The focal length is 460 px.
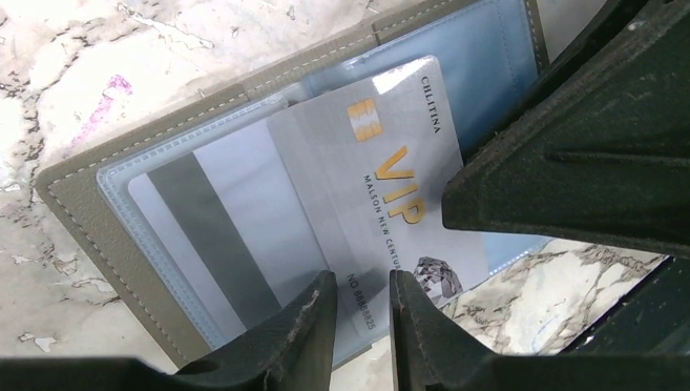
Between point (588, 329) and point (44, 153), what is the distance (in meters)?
0.230

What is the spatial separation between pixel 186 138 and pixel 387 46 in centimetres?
6.5

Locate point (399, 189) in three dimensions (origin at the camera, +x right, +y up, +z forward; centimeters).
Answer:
(1.8, 0.2, 15.0)

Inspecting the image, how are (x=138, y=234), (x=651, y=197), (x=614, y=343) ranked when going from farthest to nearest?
1. (x=614, y=343)
2. (x=138, y=234)
3. (x=651, y=197)

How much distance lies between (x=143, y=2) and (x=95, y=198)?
0.054 metres

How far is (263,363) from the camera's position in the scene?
7.4 cm

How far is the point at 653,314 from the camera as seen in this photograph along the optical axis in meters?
0.223

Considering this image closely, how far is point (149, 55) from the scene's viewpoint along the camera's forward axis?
0.129 m

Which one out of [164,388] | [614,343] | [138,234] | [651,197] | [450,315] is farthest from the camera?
[614,343]

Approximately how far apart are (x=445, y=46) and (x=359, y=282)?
83mm

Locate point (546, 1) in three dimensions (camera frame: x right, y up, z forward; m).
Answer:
(0.073, 0.070, 0.161)

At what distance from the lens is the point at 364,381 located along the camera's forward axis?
0.575 feet

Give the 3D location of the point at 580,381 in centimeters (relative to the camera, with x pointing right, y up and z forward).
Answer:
(1.7, -1.3, 3.0)

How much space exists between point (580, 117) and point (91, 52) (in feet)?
0.415

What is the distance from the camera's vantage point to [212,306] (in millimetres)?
145

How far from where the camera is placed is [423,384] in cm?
5.9

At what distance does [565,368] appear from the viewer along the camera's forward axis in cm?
3.1

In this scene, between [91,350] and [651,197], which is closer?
[651,197]

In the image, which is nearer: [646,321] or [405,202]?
[405,202]

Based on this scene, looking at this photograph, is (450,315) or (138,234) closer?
(138,234)

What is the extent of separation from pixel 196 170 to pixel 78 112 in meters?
0.032

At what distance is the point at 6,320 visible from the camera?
5.23 inches

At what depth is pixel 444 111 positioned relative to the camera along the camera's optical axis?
0.150 metres
